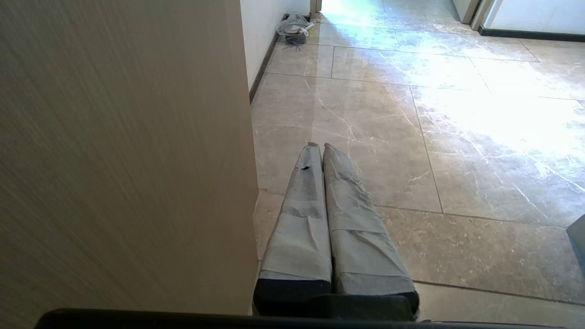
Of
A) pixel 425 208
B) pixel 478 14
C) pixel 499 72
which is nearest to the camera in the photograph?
pixel 425 208

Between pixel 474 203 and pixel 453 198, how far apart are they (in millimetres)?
71

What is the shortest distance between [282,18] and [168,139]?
6.766 ft

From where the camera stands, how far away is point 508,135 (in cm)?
127.9

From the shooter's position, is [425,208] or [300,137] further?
[300,137]

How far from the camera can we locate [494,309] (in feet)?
2.51

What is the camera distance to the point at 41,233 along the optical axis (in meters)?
0.16

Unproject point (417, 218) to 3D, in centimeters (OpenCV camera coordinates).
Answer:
(40.9, 15.7, 96.1)

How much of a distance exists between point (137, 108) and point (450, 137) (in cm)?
130.5

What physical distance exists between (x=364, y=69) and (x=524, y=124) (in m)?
0.81

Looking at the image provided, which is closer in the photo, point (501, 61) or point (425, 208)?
point (425, 208)

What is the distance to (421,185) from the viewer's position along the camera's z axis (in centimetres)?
106.4

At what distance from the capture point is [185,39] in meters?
0.30

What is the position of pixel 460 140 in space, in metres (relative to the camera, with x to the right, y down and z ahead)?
(0.707, -0.123, 1.242)

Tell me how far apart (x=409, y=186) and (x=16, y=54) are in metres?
1.08

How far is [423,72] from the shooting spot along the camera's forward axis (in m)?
1.65

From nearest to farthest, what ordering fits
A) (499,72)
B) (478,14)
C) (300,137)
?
(300,137)
(499,72)
(478,14)

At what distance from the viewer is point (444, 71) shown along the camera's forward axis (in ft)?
5.49

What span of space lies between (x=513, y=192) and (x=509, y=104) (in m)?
0.64

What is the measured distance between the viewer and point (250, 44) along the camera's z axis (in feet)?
4.31

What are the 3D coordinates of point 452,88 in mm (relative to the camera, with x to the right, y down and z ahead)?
(838, -425, 1538)

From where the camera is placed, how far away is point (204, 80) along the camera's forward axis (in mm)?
350
